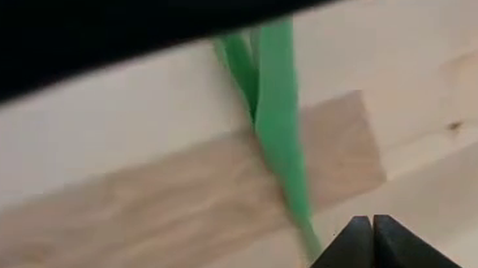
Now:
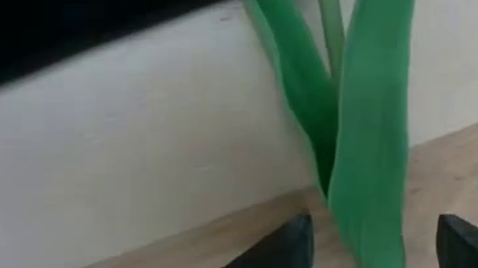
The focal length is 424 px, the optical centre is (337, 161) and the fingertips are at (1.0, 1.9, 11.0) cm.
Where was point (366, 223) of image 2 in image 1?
[280, 152]
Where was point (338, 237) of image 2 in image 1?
[261, 164]
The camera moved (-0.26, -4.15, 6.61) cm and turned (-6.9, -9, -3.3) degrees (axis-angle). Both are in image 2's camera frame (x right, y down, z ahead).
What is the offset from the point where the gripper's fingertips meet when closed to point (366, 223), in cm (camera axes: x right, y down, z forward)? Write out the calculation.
Same point in image 1: (280, 152)
Lens distortion: small
Corrected for the turn = (280, 152) rotated by (6.9, 9, 3.3) degrees = (349, 99)
Shift in y = 99 - 223 = -124 px
Pixels from centre = 99 - 161 = -62 px
Depth = (focal length * move down - pixels from centre * move ahead) / shift = (424 * (-4.15) - (-62) * 6.61) / (-124) = (-1759.6 - (-409.82)) / (-124) = -1349.78 / (-124) = 10.9 cm
Right of the camera = (x - centre x) * depth / focal length = (366 - 337) * 10.9 / 424 = 0.7 cm
Down from the camera = (y - centre y) * depth / focal length = (223 - 161) * 10.9 / 424 = 1.6 cm
From the fingertips = (right, down, depth) - fingertips = (0.7, 1.6, 10.9) - (1.0, 1.9, 11.0) = (-0.3, -0.3, -0.1) cm
Between the fingers? yes
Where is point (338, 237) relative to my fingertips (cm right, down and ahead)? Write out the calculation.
Same point in image 1: (261, 164)
Lens distortion: small
Corrected for the turn = (261, 164) rotated by (6.9, 9, 3.3) degrees = (330, 111)
Shift in y = 111 - 237 = -126 px
Pixels from centre = 111 - 161 = -50 px
Depth = (focal length * move down - pixels from centre * move ahead) / shift = (424 * (-4.15) - (-50) * 6.61) / (-126) = (-1759.6 - (-330.5)) / (-126) = -1429.1 / (-126) = 11.3 cm
Right of the camera = (x - centre x) * depth / focal length = (338 - 337) * 11.3 / 424 = 0.0 cm
Down from the camera = (y - centre y) * depth / focal length = (237 - 161) * 11.3 / 424 = 2.0 cm
From the fingertips = (right, down, depth) - fingertips = (0.0, 2.0, 11.3) - (1.0, 1.9, 11.0) = (-1.0, 0.1, 0.3) cm
Between the fingers? yes
